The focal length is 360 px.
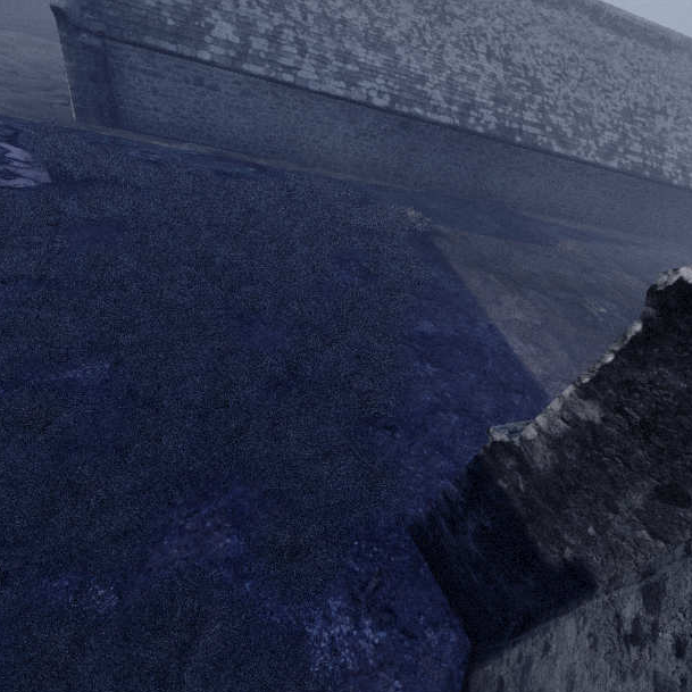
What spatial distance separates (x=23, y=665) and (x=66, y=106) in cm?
1886

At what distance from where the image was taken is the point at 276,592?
386 centimetres

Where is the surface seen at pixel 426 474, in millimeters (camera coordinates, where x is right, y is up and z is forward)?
(1227, -1960, 5583)

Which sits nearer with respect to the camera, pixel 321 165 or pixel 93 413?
pixel 93 413

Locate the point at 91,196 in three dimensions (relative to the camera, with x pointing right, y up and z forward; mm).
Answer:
(-6034, 3553, 8502)

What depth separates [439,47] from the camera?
1591 centimetres

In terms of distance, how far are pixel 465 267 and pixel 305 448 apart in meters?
9.12

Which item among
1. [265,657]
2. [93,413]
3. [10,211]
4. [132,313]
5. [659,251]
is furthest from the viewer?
[659,251]

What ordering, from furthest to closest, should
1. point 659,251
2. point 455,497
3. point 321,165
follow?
point 659,251, point 321,165, point 455,497

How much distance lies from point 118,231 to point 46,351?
15.1ft

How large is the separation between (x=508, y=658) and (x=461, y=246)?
12186 mm

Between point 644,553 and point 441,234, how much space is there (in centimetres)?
1258

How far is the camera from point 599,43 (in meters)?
19.1

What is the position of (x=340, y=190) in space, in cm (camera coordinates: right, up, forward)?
(-23, 594, 1383)

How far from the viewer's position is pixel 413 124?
15.7 meters

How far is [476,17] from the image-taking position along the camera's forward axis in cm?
1678

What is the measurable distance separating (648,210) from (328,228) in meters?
20.3

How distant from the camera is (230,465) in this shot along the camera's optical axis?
4.75m

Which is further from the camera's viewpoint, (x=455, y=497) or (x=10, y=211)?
(x=10, y=211)

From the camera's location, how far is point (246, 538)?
4.30 metres

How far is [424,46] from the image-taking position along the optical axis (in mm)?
15701

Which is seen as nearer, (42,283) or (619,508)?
(619,508)

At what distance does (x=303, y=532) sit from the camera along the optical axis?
4011mm
